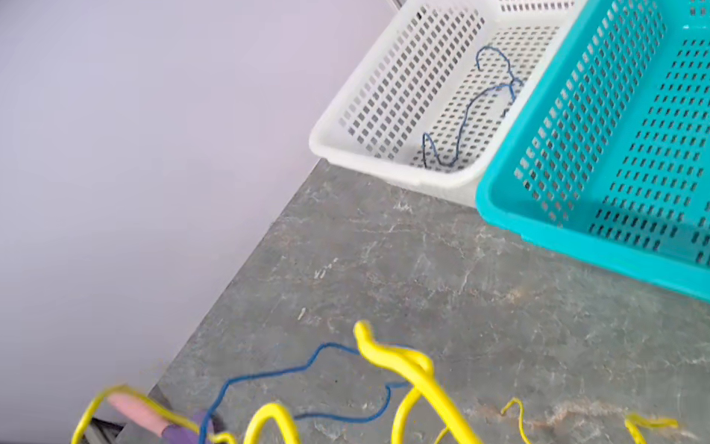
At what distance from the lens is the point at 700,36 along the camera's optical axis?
44.3cm

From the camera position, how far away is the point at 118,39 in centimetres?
68.2

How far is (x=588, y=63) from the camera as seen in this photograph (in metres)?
0.418

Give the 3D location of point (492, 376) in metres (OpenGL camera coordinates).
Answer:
(0.117, -0.123, -0.410)

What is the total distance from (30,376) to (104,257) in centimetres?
14.5

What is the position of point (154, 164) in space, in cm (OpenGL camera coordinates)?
(-23.1, 6.7, -72.8)

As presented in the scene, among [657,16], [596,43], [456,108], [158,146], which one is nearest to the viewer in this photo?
[596,43]

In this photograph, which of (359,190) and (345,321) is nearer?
(345,321)

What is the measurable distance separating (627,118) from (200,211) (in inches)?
22.43

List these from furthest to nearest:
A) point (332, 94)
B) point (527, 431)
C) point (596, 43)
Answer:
point (332, 94), point (596, 43), point (527, 431)

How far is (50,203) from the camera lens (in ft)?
2.238

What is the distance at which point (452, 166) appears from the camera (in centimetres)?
57.7

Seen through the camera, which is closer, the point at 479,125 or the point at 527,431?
the point at 527,431

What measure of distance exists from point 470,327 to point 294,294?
0.845 ft

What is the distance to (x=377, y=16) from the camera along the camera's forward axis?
2.827ft

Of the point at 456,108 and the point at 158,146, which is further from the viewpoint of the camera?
the point at 158,146

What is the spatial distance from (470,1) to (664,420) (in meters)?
0.556

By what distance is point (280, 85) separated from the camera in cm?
79.6

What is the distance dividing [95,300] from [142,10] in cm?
32.8

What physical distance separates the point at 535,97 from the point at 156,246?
0.539 metres

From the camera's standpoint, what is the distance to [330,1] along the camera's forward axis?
2.668ft

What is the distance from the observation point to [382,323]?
1.734 feet

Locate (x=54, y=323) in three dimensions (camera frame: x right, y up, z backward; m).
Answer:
(-0.327, -0.111, -0.710)
